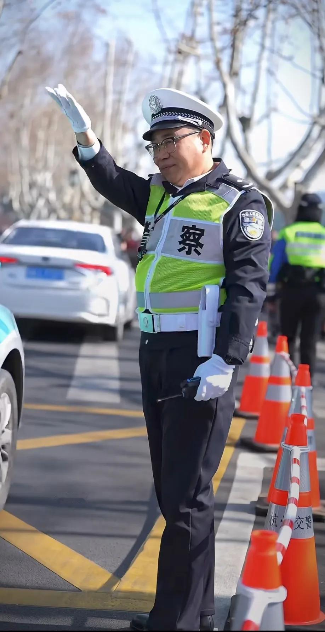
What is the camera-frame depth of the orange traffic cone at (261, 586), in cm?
495.3
